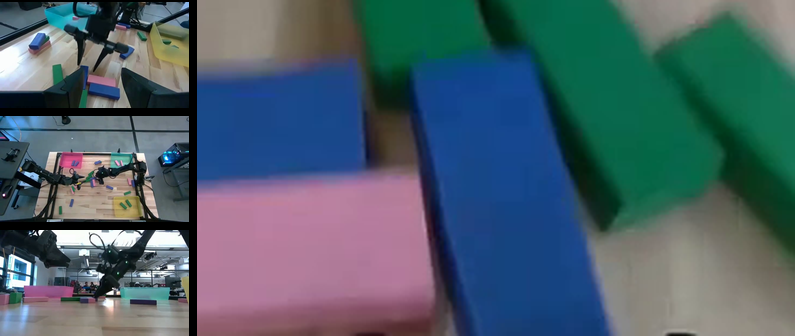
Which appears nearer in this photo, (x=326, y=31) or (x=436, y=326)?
(x=436, y=326)

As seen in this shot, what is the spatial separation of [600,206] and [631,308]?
21 mm

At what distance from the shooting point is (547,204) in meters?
0.13

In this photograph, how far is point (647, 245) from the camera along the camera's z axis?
5.60 inches

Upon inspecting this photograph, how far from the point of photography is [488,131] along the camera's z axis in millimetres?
133

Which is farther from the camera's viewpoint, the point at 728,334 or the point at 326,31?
the point at 326,31

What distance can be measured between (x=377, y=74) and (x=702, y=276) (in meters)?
0.08

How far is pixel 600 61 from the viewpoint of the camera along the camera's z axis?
14.5 cm

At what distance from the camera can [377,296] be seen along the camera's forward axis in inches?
4.62

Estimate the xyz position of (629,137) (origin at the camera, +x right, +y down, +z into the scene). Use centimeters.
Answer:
(2.5, -0.5, 13.8)

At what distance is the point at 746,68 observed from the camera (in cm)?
14.9

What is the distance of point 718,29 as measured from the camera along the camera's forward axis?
154mm

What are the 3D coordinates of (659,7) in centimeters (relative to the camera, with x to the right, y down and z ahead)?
(3.9, -3.8, 17.5)

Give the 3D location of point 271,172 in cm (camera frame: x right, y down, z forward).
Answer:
(-4.0, 0.1, 12.4)

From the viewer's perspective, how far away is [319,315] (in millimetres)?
120

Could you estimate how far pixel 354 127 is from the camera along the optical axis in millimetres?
130

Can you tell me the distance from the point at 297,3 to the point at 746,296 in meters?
0.12

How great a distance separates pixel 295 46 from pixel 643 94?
0.07 meters

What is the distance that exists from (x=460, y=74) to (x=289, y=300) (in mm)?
54

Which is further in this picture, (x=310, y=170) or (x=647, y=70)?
(x=647, y=70)

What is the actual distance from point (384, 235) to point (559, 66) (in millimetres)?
50
